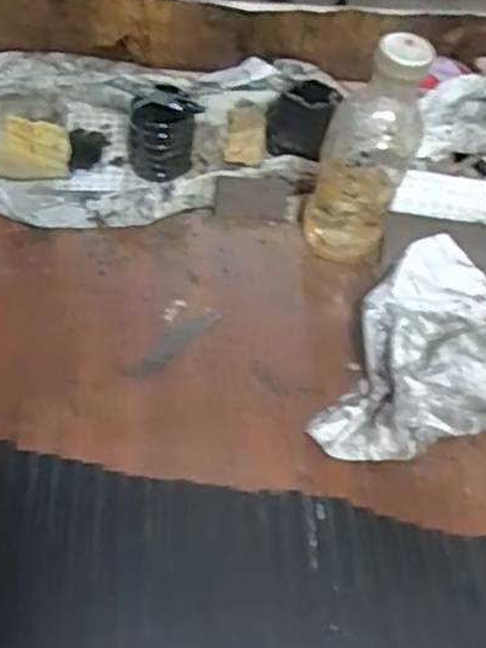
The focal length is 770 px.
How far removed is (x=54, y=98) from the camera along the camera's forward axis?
0.823m

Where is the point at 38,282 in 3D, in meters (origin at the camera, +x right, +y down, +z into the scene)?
(-0.181, -0.037, 0.669)

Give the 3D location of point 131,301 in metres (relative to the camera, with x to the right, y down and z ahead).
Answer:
(-0.097, -0.019, 0.663)

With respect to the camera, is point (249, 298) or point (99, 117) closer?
point (249, 298)

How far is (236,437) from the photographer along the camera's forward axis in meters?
0.596

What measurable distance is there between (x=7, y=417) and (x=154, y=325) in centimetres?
14.3

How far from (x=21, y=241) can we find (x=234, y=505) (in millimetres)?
329

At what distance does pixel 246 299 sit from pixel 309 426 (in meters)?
0.141

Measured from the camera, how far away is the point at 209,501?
51.3 centimetres

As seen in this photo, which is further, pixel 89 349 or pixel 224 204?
pixel 224 204

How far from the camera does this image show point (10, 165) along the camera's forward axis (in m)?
0.742

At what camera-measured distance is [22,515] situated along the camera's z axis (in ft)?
1.623

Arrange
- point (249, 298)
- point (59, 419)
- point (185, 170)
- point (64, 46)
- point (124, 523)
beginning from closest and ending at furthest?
point (124, 523), point (59, 419), point (249, 298), point (185, 170), point (64, 46)

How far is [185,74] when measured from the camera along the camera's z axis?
33.67 inches

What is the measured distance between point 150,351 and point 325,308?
163 millimetres

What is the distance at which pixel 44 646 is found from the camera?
0.462 meters

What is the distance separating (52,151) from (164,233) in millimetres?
148

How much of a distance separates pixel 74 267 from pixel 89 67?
0.289m

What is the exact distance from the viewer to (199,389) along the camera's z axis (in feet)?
2.027

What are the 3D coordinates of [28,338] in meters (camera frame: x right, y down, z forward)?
(-0.179, 0.012, 0.635)

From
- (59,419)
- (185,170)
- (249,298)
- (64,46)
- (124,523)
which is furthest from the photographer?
(64,46)

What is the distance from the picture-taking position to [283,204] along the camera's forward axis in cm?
74.3

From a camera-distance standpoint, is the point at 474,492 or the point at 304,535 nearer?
the point at 304,535
